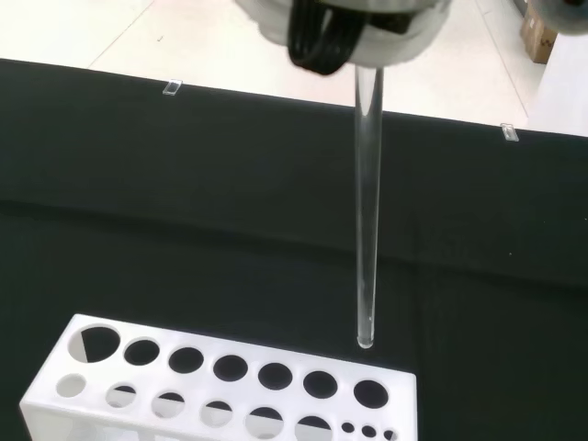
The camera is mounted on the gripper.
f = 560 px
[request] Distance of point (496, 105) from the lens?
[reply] 2542 millimetres
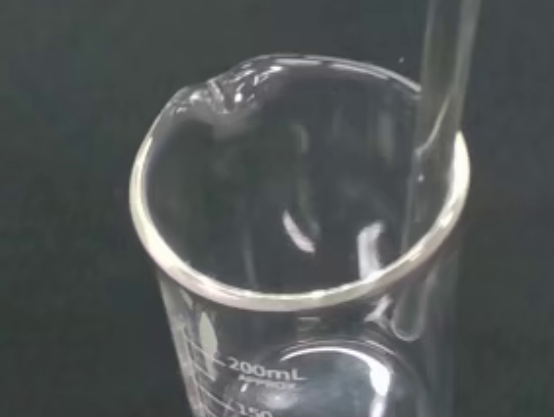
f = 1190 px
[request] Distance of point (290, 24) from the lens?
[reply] 416 millimetres
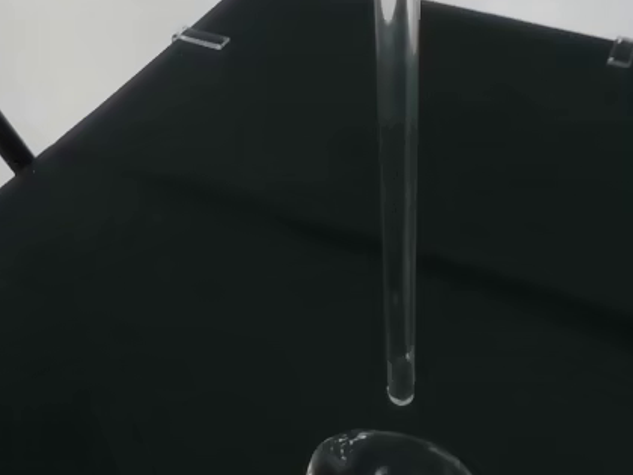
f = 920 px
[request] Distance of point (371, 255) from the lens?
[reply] 577 millimetres
